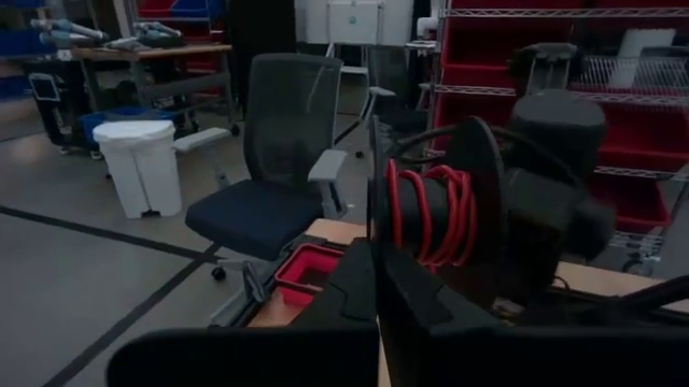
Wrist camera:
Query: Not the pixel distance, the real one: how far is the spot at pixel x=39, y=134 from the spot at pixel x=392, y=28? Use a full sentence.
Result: The spot at pixel x=392, y=28 lies at a distance from the spot at pixel x=39, y=134 of about 4.21 m.
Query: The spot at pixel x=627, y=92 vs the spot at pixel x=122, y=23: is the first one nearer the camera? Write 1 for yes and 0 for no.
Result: 1
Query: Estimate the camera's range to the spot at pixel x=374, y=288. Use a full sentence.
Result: In this image, the depth of the spot at pixel x=374, y=288 is roughly 0.07 m.
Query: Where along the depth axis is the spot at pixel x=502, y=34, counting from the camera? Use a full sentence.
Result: From the lens, the spot at pixel x=502, y=34 is about 1.60 m away.
